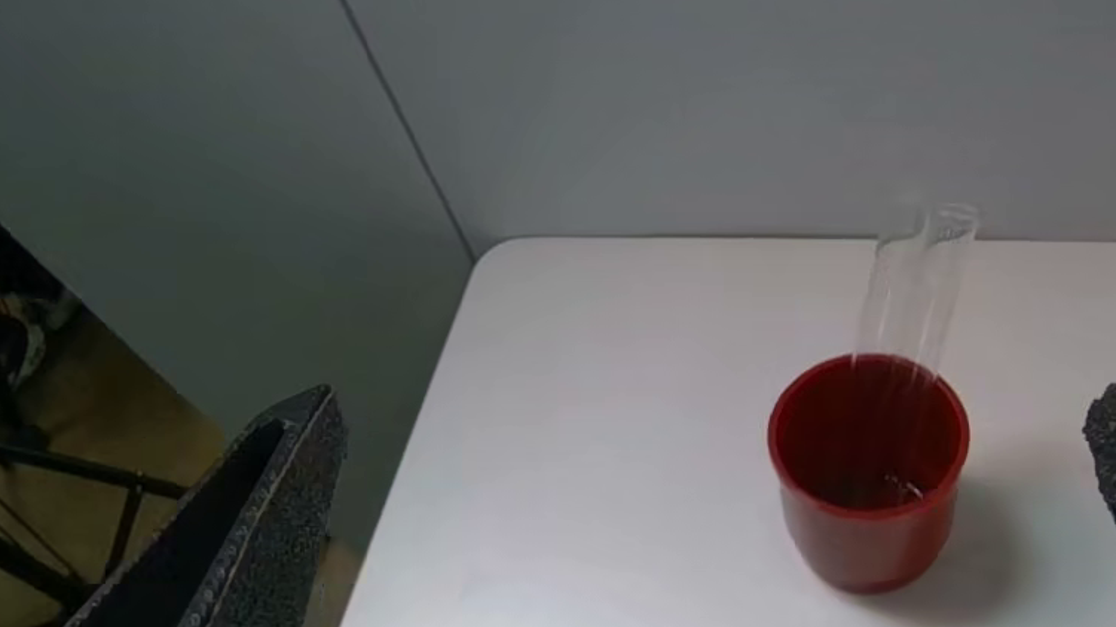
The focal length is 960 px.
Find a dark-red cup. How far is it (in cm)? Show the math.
Location: (867, 436)
Opposite edges: (849, 356), (903, 584)
Apparent size = sqrt((903 - 849)**2 + (584 - 356)**2) = 234 px
Real size ~ 10.8 cm
Depth = focal length * real size / apparent size = 960 * 10.8 / 234 = 44.3 cm
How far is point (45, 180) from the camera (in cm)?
69.4
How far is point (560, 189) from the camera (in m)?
0.592
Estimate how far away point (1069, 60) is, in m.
0.446
